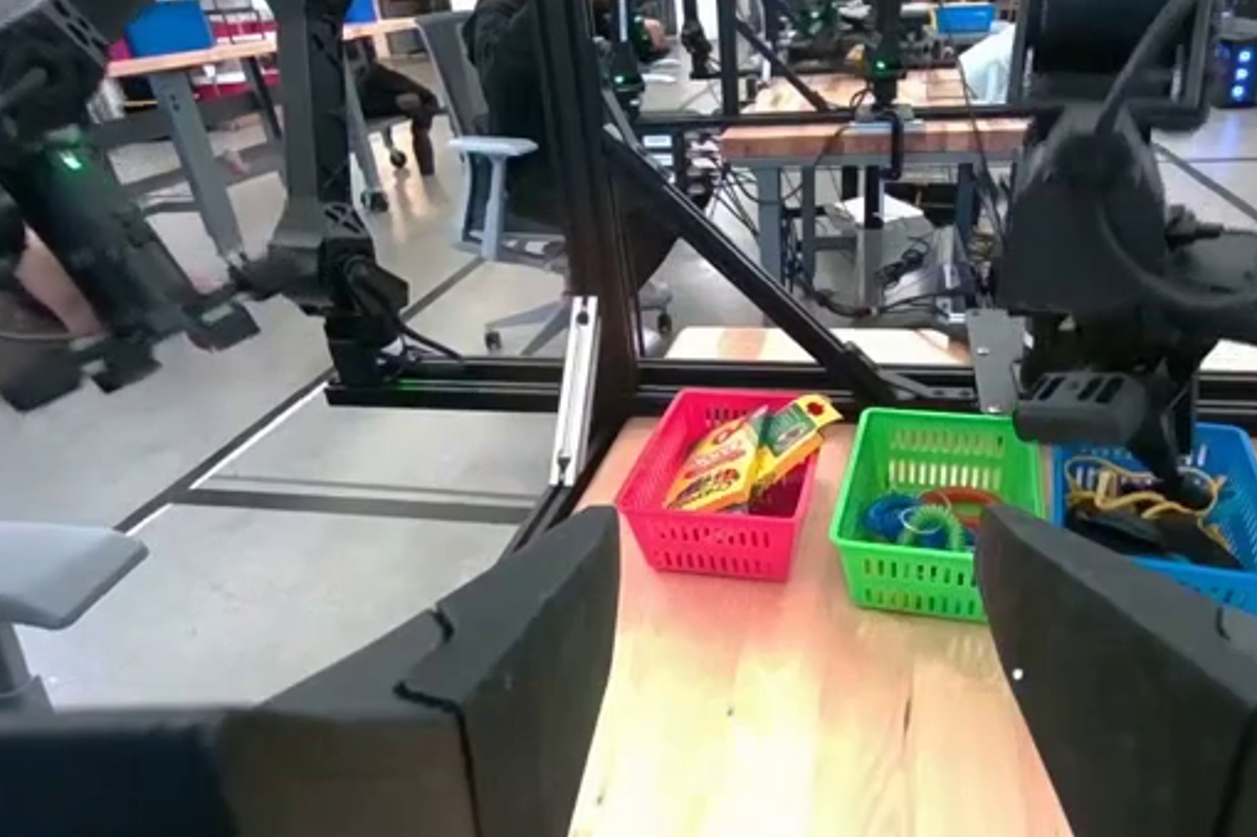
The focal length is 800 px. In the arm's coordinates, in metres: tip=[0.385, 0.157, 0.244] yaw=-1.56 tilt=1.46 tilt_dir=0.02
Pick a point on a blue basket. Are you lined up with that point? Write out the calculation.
Blue basket: at (1248, 586)
Spot straight below the gripper: below the picture
Gap right in the picture ~ 0.224 m
Gap up in the picture ~ 0.221 m
Picture right, in the arm's axes = (cos(yaw), sin(yaw)) = (cos(-1.56), sin(-1.56)) = (0.011, -1.000)
Picture up, in the arm's axes = (-sin(yaw), cos(yaw)) = (1.000, 0.011)
Move = gap right * picture right + gap up * picture up = 0.224 * (0.011, -1.000) + 0.221 * (1.000, 0.011) = (0.223, -0.222) m
Goal = tip + move = (0.385, 0.157) + (0.223, -0.222) = (0.608, -0.065) m
Length of the move = sqrt(0.223**2 + (-0.222)**2) = 0.315 m
Lined up (within 0.02 m)? 0.315 >= 0.02, so no
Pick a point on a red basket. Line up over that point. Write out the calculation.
Red basket: at (695, 544)
Spot straight below the gripper: below the picture
Gap right in the picture ~ -0.054 m
Gap up in the picture ~ 0.307 m
Picture right, in the arm's axes = (cos(yaw), sin(yaw)) = (cos(-1.56), sin(-1.56)) = (0.011, -1.000)
Picture up, in the arm's axes = (-sin(yaw), cos(yaw)) = (1.000, 0.011)
Move = gap right * picture right + gap up * picture up = -0.054 * (0.011, -1.000) + 0.307 * (1.000, 0.011) = (0.306, 0.057) m
Goal = tip + move = (0.385, 0.157) + (0.306, 0.057) = (0.691, 0.214) m
Length of the move = sqrt(0.306**2 + 0.057**2) = 0.311 m
Already lined up (within 0.02 m)? 0.311 >= 0.02, so no
